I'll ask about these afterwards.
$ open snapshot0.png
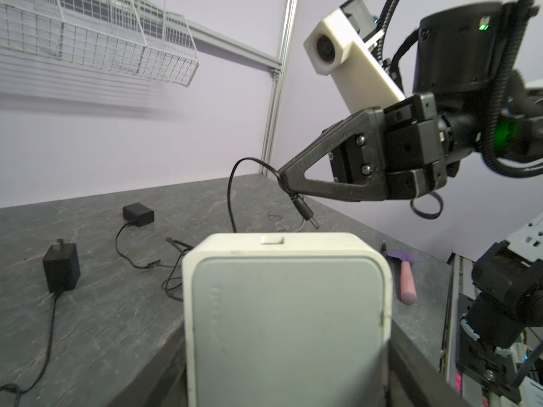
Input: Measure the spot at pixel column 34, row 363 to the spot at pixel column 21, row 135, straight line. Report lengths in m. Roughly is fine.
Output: About 0.42 metres.
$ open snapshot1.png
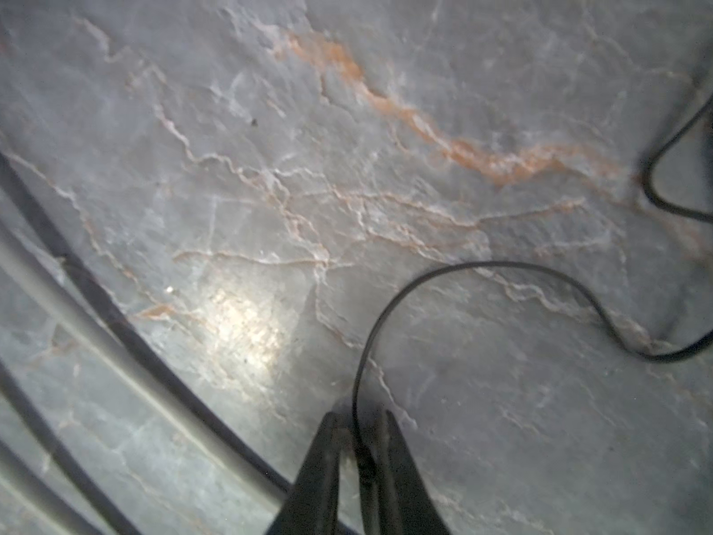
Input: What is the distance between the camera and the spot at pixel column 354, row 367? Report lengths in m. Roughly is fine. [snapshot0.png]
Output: About 0.07 metres.
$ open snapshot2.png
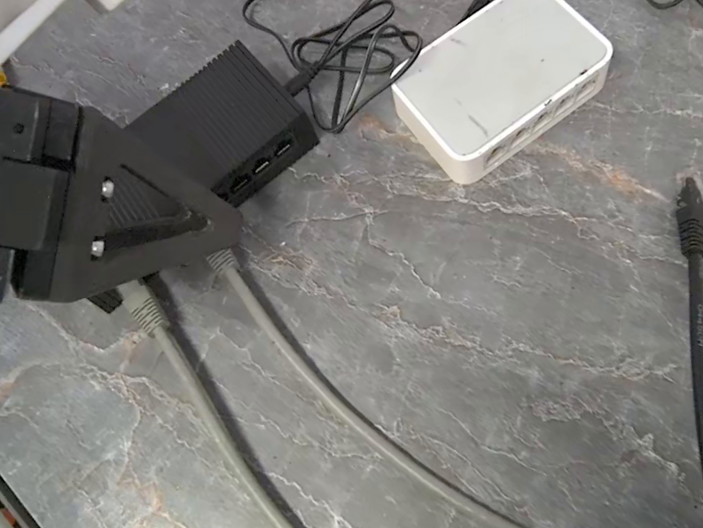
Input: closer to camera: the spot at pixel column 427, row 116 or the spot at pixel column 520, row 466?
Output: The spot at pixel column 520, row 466.
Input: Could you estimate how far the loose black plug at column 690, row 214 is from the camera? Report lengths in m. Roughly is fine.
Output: About 0.26 metres.
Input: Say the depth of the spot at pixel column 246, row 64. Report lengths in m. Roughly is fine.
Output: About 0.33 metres.
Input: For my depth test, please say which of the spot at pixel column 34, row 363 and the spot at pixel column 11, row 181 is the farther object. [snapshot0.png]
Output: The spot at pixel column 11, row 181.
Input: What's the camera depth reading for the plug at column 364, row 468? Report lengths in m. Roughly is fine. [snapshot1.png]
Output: About 0.10 metres.
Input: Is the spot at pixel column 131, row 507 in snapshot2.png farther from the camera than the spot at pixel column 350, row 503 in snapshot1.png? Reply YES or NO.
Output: YES.
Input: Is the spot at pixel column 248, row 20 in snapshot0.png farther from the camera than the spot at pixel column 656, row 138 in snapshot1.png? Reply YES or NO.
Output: YES.
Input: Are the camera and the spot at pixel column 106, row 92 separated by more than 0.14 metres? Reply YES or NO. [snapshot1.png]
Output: NO.
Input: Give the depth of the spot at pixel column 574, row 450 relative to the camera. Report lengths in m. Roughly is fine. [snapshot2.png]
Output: About 0.25 metres.
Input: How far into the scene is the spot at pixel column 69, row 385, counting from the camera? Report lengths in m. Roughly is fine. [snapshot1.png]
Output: About 0.10 metres.
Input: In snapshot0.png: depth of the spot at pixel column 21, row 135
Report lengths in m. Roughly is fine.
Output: About 0.46 metres.
